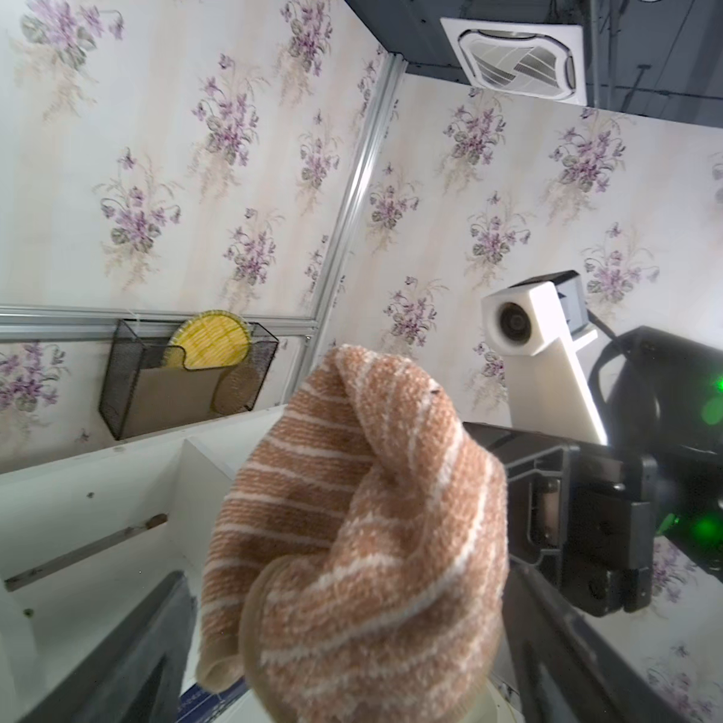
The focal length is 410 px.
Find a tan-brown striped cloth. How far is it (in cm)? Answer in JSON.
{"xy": [358, 566], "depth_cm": 10.5}
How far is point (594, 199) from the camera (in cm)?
71.9
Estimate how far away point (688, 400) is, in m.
0.221
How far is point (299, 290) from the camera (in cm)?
89.9
